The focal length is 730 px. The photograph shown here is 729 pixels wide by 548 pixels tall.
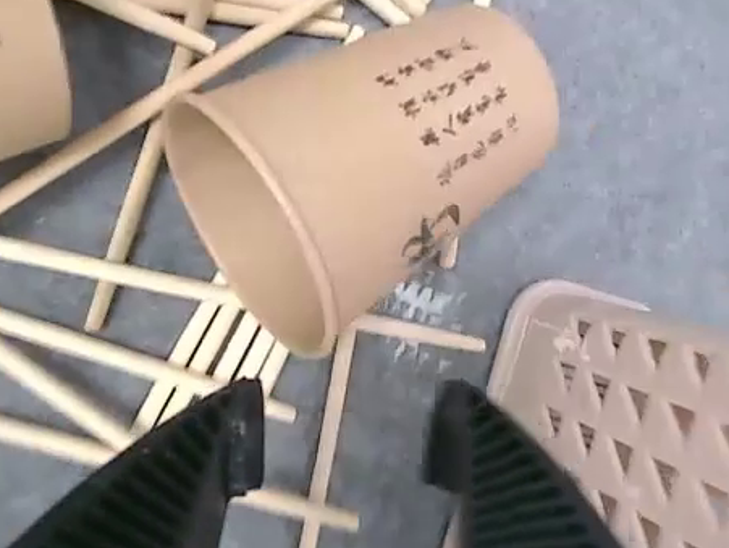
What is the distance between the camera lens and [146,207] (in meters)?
0.215

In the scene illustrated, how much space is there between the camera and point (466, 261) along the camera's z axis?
26.1 centimetres

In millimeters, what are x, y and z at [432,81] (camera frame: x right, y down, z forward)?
(16, -44, 170)

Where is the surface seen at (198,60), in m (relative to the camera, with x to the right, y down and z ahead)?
(-0.049, -0.063, 0.214)

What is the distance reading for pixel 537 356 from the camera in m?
0.255

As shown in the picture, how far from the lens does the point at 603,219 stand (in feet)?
0.925

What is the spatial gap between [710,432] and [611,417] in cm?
3.3

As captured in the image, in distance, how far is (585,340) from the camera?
0.776ft

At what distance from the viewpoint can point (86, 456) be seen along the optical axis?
0.680 feet

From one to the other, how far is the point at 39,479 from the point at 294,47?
0.499 feet

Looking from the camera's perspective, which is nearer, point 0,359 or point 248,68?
point 0,359

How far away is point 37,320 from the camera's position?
0.657 feet

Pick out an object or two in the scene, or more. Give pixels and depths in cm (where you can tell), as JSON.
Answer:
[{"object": "table", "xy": [695, 88], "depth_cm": 29.1}, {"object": "cup", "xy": [370, 186]}, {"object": "basket", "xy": [661, 427], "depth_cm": 20.3}, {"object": "chopsticks", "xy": [31, 177], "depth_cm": 19.0}]

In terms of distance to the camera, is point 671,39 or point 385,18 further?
point 671,39

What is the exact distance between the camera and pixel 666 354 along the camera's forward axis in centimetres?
20.8

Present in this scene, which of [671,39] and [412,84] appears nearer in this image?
[412,84]

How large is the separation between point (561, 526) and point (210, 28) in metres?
0.175

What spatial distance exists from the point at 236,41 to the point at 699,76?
183 mm
